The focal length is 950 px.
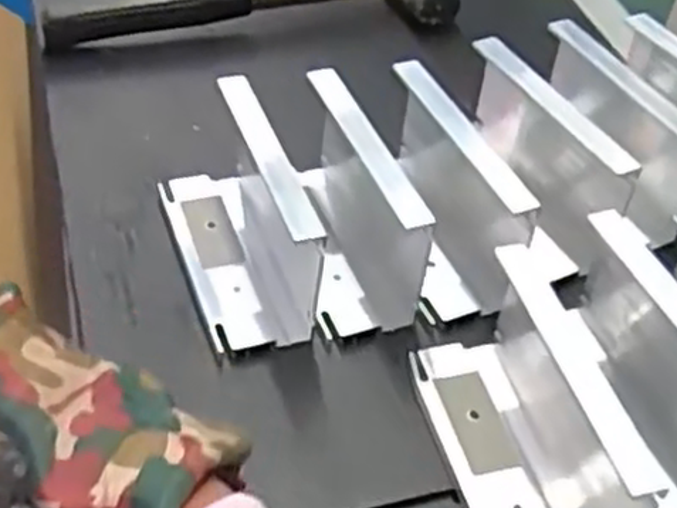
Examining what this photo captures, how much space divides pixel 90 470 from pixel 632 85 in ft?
1.187

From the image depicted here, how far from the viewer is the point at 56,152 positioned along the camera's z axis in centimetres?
56.7

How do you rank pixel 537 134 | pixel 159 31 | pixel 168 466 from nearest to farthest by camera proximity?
pixel 168 466 → pixel 537 134 → pixel 159 31

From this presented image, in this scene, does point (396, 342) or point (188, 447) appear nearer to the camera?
point (188, 447)

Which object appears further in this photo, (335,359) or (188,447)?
(335,359)

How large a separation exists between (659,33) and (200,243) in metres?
0.306

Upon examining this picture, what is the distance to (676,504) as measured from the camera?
0.422 m

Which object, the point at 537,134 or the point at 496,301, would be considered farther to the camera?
the point at 537,134

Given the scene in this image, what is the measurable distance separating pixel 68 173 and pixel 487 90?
0.260 meters

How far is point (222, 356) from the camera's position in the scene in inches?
18.70

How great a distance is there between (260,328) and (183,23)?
0.276 meters

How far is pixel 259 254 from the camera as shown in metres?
0.536

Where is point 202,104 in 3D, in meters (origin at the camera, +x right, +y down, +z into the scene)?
(-0.089, -0.098, 0.613)

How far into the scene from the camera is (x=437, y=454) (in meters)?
0.452

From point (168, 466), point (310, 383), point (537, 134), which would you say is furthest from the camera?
point (537, 134)

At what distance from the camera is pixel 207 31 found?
663 millimetres

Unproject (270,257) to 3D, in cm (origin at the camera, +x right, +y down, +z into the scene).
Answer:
(-3.8, 0.2, 53.2)

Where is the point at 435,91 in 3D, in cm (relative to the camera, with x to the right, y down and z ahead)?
(5.2, -8.8, 51.2)

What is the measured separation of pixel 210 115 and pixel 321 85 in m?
0.114

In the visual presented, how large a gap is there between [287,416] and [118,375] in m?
0.110

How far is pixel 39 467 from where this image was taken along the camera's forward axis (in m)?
0.327

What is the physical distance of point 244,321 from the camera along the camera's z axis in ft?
1.585

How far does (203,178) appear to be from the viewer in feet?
1.816
